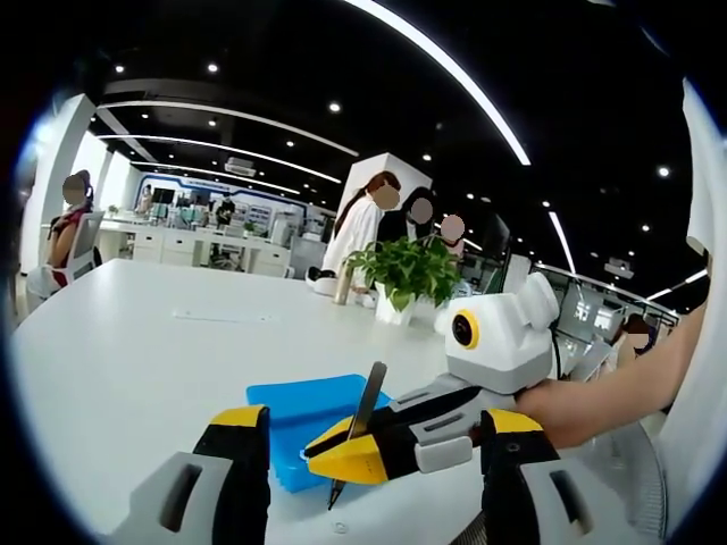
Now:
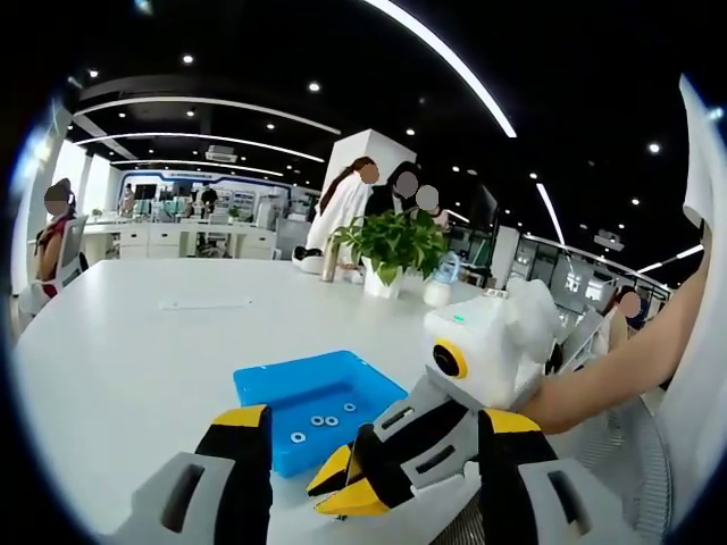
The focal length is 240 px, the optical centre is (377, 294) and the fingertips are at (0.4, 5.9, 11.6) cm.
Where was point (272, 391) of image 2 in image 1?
[282, 408]
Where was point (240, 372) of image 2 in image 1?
[252, 388]
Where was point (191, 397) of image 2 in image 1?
[199, 406]
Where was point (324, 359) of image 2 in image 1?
[335, 381]
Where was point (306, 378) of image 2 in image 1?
[317, 399]
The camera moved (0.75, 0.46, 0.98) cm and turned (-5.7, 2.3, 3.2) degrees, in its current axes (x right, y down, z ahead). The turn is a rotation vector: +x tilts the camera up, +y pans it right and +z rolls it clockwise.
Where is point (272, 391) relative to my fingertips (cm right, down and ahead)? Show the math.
In image 1: (282, 408)
Lens distortion: too large to triangulate
Estimated depth: about 25.1 cm
Right of the camera: about -12.7 cm
Down from the camera: about 11.6 cm
Offset = (right, down, depth) - fingertips = (-12.7, 11.6, 25.1) - (0.4, 5.9, 11.6) = (-13.1, 5.7, 13.5) cm
Would the fingertips close on that exact spot? no
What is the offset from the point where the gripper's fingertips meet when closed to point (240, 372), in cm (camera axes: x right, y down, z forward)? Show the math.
In image 1: (252, 388)
Lens distortion: too large to triangulate
Estimated depth: about 21.9 cm
Right of the camera: about -14.9 cm
Down from the camera: about 8.5 cm
Offset = (right, down, depth) - fingertips = (-14.9, 8.5, 21.9) - (0.4, 5.9, 11.6) = (-15.3, 2.6, 10.3) cm
Would the fingertips close on that exact spot? no
